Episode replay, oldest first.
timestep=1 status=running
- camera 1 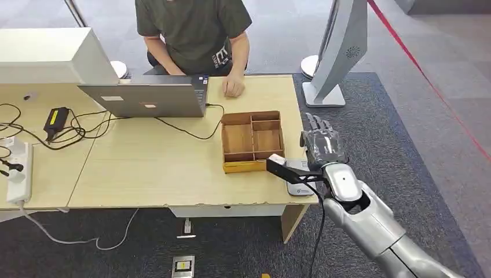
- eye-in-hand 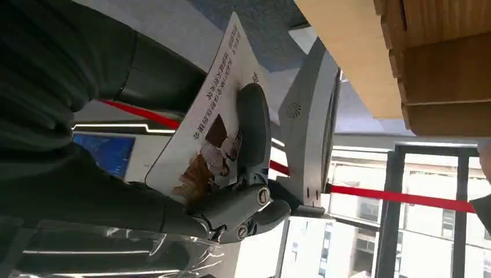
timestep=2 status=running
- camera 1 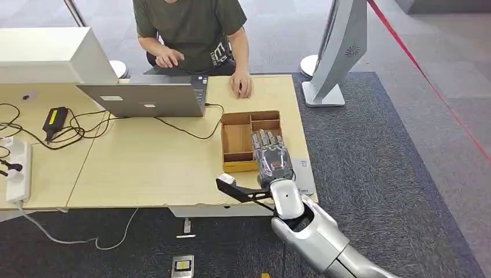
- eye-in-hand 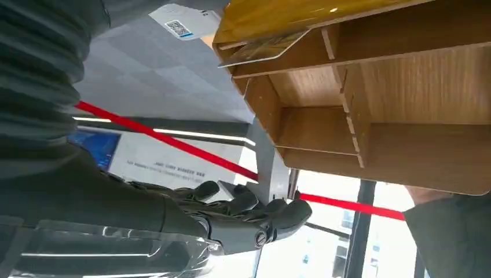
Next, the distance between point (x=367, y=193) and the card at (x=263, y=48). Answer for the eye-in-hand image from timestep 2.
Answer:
3.5 m
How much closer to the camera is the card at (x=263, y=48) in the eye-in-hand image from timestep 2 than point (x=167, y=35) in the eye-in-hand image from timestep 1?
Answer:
1.7 m
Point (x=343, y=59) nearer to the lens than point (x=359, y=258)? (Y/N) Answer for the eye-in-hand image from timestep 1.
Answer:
Y
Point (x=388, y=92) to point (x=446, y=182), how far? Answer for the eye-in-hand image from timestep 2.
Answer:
0.1 m
